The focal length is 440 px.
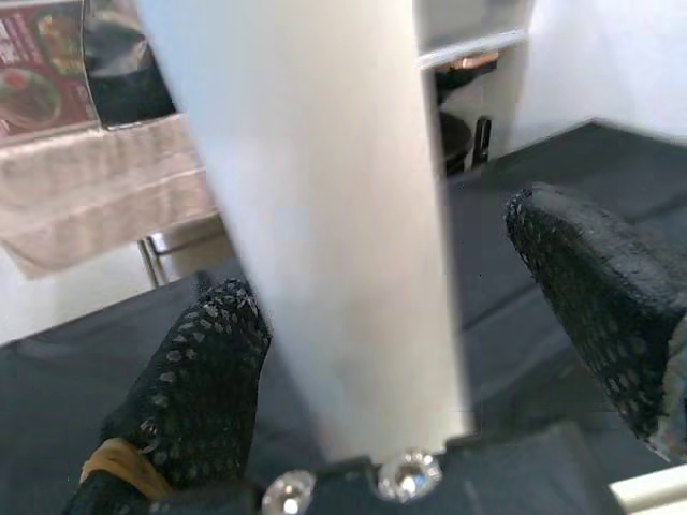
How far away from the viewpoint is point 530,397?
278 mm

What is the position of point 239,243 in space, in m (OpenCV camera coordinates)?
(-0.016, -0.001, 0.068)

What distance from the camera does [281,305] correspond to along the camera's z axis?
6.9cm

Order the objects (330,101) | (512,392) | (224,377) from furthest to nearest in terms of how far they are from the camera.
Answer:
(512,392) → (224,377) → (330,101)

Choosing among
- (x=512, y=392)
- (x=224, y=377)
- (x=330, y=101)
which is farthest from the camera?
(x=512, y=392)

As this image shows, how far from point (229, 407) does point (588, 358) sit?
6.2cm

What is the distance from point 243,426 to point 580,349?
2.39 inches

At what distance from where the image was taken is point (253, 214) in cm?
6.3

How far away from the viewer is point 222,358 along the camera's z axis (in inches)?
3.04

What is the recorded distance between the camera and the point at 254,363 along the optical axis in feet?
0.28

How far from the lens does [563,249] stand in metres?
0.08

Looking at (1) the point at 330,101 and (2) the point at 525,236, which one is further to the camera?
(2) the point at 525,236

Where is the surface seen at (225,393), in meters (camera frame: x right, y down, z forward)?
(-0.021, 0.024, 0.075)

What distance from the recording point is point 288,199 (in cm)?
6.0

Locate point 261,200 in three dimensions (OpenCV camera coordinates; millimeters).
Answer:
(-12, -7, 61)

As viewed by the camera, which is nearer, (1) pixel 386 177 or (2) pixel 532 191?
(1) pixel 386 177

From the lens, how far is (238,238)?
0.07 metres

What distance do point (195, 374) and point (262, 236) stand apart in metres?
0.03

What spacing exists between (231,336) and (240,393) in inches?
0.41

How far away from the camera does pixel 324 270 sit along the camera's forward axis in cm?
6.5

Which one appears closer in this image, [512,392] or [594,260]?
[594,260]
